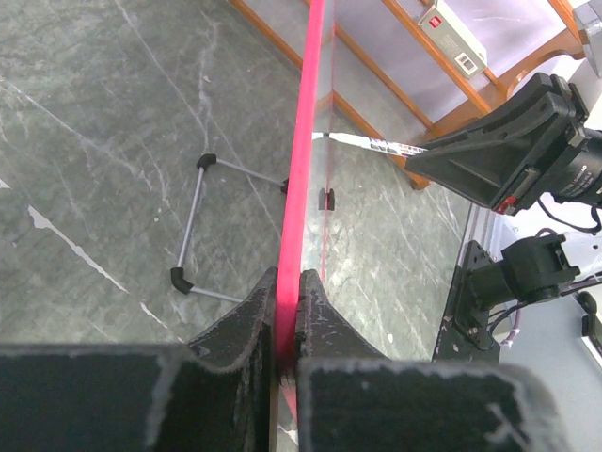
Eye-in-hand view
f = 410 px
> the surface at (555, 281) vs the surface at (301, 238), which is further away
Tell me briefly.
The surface at (555, 281) is the more distant one.
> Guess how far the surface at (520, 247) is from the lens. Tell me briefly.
About 0.562 m from the camera.
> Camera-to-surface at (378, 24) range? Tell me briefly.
Maybe 0.715 m.
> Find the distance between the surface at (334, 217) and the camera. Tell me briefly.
Looks like 0.524 m.
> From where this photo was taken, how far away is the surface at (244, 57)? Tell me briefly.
The surface at (244, 57) sits about 0.545 m away.
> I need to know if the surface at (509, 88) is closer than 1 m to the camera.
Yes.
